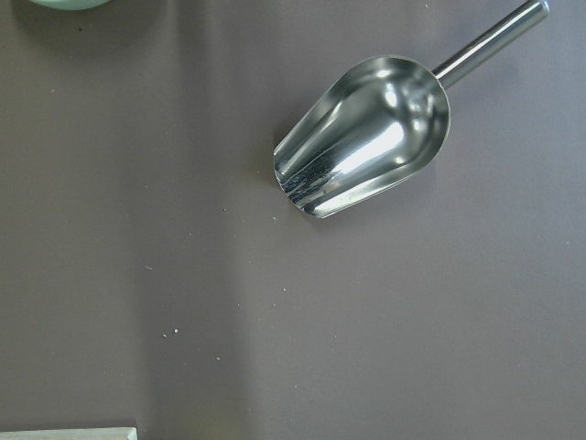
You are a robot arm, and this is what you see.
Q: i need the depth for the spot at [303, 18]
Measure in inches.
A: Estimated at 14.4 in.
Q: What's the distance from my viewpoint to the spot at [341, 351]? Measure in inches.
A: 14.7 in or so.
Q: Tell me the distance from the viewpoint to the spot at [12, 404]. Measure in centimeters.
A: 37.6 cm or so.
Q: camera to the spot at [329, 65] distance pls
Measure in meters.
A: The depth is 0.367 m.
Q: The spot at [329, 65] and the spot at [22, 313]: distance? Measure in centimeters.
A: approx 34.7 cm
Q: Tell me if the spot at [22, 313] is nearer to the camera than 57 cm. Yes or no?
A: yes
